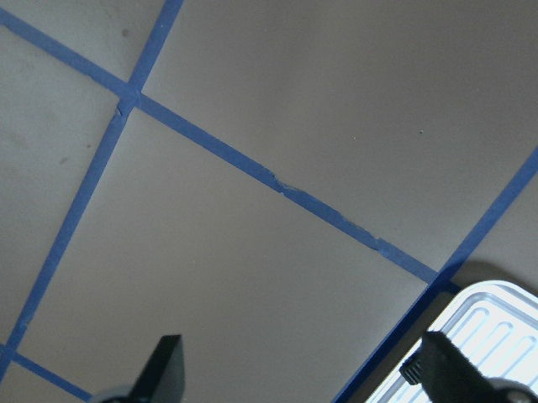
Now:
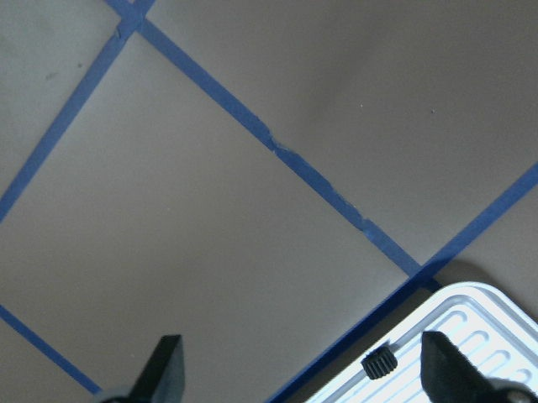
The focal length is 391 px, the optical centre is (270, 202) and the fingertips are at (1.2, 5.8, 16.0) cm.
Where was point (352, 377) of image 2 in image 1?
[392, 384]
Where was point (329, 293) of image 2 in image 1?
[357, 311]
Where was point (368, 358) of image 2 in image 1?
[405, 365]
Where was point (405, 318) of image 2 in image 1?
[432, 323]
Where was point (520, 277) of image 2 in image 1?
[531, 267]
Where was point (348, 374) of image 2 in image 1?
[389, 381]
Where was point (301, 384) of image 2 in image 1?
[349, 396]
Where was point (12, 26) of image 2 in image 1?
[20, 122]
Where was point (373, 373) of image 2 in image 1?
[411, 378]
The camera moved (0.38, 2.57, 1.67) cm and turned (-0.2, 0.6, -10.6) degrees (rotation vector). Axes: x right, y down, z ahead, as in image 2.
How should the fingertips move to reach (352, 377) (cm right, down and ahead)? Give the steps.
Match in image 1: (392, 384)
Lens distortion: small
Corrected for the turn = (392, 384) rotated by (0.2, -0.6, 10.6) degrees = (352, 401)
Parallax in y = 401 - 377 = 24 px
Pixels from centre = 401 - 202 = 199 px
Depth = (focal length * move down - pixels from centre * move ahead) / parallax = (391 * 2.57 - 199 * 1.67) / 24 = (1004.87 - 332.33) / 24 = 672.54 / 24 = 28.0 cm
Right of the camera = (x - centre x) * depth / focal length = (352 - 270) * 28.0 / 391 = 5.9 cm
Down from the camera = (y - centre y) * depth / focal length = (377 - 202) * 28.0 / 391 = 12.5 cm
From the fingertips = (right, down, depth) - fingertips = (5.9, 12.5, 28.0) - (1.2, 5.8, 16.0) = (4.7, 6.7, 12.0) cm
Between the fingers? no
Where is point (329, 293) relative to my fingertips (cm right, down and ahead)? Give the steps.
Match in image 1: (357, 311)
Lens distortion: small
Corrected for the turn = (357, 311) rotated by (0.2, -0.6, 10.6) degrees = (331, 323)
Parallax in y = 323 - 293 = 30 px
Pixels from centre = 323 - 202 = 121 px
Depth = (focal length * move down - pixels from centre * move ahead) / parallax = (391 * 2.57 - 121 * 1.67) / 30 = (1004.87 - 202.07) / 30 = 802.8 / 30 = 26.8 cm
Right of the camera = (x - centre x) * depth / focal length = (329 - 270) * 26.8 / 391 = 4.0 cm
Down from the camera = (y - centre y) * depth / focal length = (293 - 202) * 26.8 / 391 = 6.2 cm
From the fingertips = (right, down, depth) - fingertips = (4.0, 6.2, 26.8) - (1.2, 5.8, 16.0) = (2.8, 0.4, 10.8) cm
Between the fingers? no
